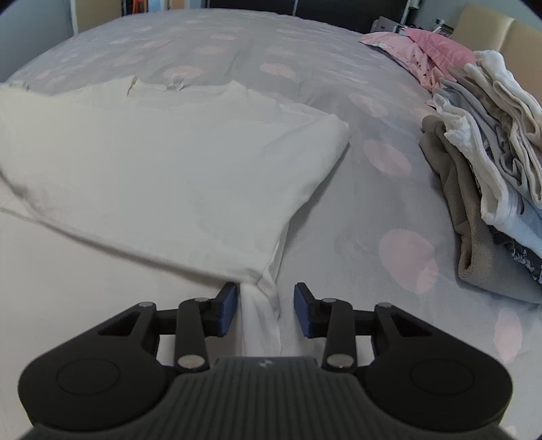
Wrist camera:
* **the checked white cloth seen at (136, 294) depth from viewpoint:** no checked white cloth visible
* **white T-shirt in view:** true
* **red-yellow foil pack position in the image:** not in the image
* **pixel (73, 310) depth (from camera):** 5.4 in
